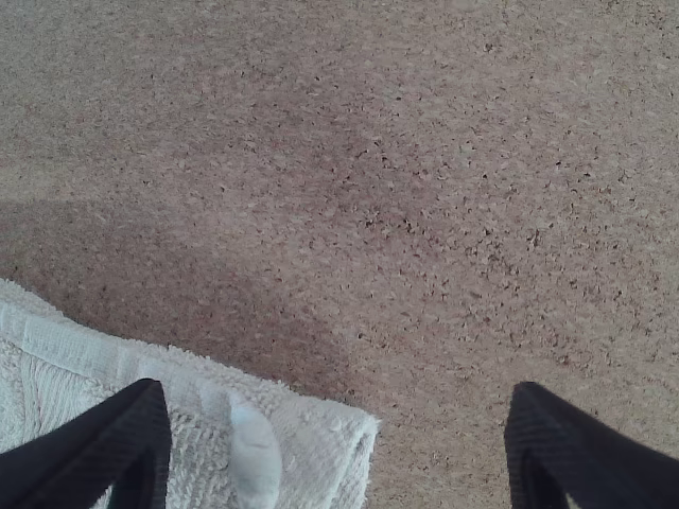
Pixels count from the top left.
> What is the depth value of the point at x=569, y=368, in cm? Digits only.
12.8
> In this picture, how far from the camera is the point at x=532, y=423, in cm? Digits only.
8.5
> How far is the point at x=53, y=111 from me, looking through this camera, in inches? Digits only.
5.8
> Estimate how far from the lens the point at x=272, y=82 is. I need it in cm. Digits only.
13.6
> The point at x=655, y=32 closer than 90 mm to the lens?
nope
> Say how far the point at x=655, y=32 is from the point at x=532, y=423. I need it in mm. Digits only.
103
